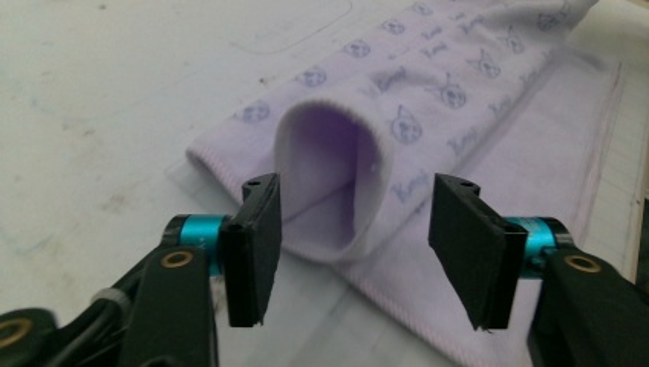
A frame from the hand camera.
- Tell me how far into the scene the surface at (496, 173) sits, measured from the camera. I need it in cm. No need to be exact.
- Around 22 cm.
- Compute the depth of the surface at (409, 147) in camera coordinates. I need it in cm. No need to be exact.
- Around 19 cm.
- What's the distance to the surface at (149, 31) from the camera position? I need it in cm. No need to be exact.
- Around 26 cm.
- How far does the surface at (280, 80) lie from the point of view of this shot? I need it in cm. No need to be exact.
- Around 25 cm.
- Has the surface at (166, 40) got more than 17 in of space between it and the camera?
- Nope.
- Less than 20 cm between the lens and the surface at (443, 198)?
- Yep.
